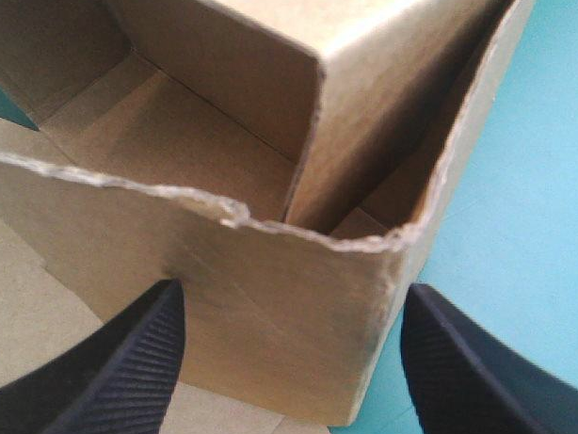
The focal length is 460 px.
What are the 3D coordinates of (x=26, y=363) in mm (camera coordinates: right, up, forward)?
(-151, -85, 276)

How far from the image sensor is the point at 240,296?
0.388 ft

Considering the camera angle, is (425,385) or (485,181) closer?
(425,385)

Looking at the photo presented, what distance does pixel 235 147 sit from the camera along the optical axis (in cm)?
30.8

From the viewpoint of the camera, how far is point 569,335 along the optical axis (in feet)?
0.784

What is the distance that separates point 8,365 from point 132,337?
23.8 centimetres

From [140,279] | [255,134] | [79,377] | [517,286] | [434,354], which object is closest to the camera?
[79,377]

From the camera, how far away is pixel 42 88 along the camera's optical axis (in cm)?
32.5

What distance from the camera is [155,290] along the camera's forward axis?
0.361 feet

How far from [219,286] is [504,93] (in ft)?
0.845

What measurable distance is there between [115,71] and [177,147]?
92mm

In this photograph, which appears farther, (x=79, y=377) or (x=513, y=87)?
(x=513, y=87)

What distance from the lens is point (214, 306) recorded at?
13.4 centimetres

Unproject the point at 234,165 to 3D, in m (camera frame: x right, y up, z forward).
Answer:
(-0.035, 0.034, 0.302)

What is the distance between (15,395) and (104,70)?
326 mm

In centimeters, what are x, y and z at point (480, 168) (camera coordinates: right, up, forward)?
(11.5, 2.9, 28.0)

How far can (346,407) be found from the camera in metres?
0.188

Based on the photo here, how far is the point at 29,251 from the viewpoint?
0.998 ft

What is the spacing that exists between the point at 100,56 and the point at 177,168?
0.112 meters

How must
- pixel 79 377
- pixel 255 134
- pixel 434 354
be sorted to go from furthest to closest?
pixel 255 134 > pixel 434 354 > pixel 79 377

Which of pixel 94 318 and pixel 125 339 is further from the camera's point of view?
pixel 94 318

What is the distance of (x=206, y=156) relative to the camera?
0.309m

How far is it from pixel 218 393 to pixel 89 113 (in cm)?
22.1
